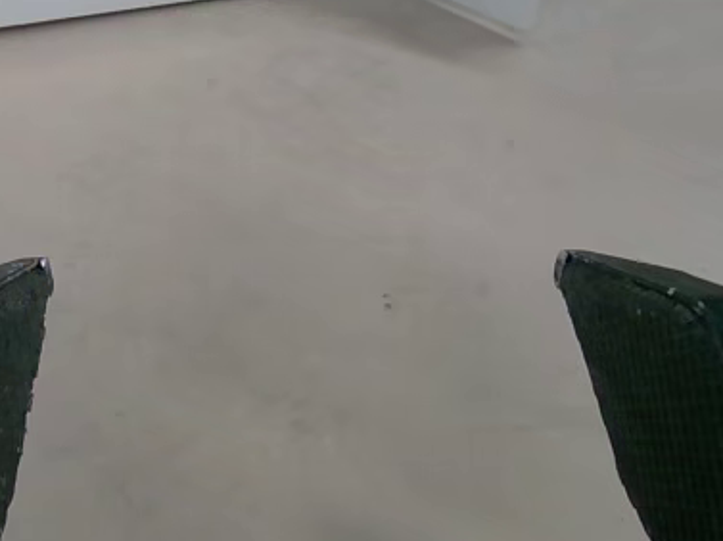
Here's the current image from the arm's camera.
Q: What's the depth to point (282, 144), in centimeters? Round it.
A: ~20 cm
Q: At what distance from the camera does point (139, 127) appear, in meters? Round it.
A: ~0.20 m
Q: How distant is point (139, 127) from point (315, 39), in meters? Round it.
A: ~0.07 m
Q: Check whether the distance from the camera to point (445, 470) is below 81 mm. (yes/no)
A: no
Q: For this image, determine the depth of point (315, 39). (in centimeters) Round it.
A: ~23 cm
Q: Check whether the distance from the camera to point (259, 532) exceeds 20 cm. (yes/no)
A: no
